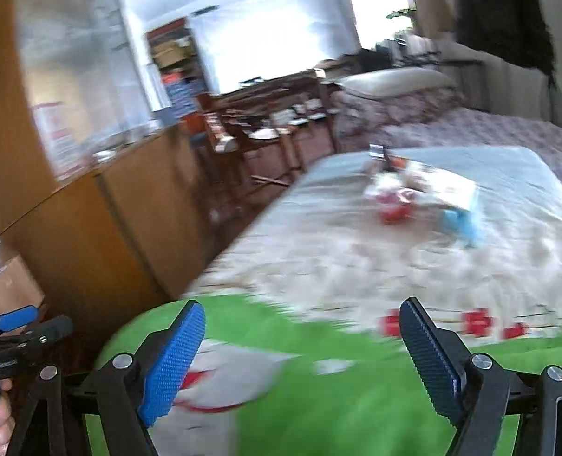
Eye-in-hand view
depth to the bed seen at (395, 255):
0.288 metres.
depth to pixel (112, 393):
0.056 metres.
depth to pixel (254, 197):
2.025 metres.
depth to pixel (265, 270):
0.330 metres.
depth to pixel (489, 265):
0.224 metres.
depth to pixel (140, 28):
2.926 metres.
